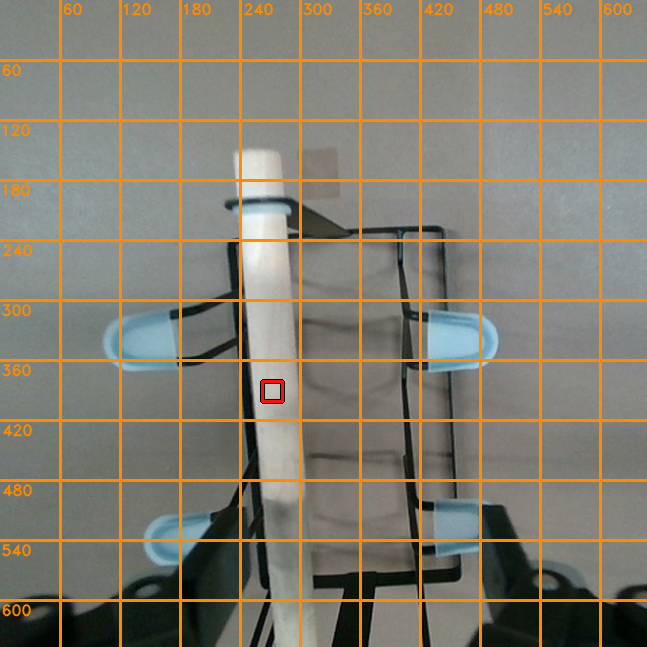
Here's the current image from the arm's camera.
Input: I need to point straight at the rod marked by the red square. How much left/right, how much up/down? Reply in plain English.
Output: Aligning the claw with the rod marked by the red square in the gripper's frame takes 2.5 cm left and 4.6 cm up.
